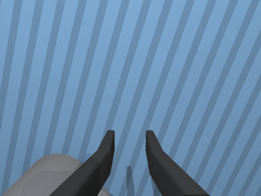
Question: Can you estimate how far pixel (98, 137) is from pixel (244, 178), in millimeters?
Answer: About 198 millimeters, straight-line.

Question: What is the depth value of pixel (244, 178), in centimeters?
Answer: It's roughly 20.8 centimeters from the lens.

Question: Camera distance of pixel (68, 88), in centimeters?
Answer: Pixel (68, 88) sits about 18.6 centimeters away.

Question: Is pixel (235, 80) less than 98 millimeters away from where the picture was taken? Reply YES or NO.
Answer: NO

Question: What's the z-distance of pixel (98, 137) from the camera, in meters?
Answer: The depth is 0.198 meters.

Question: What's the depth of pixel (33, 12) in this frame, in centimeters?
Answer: Roughly 17.1 centimeters.

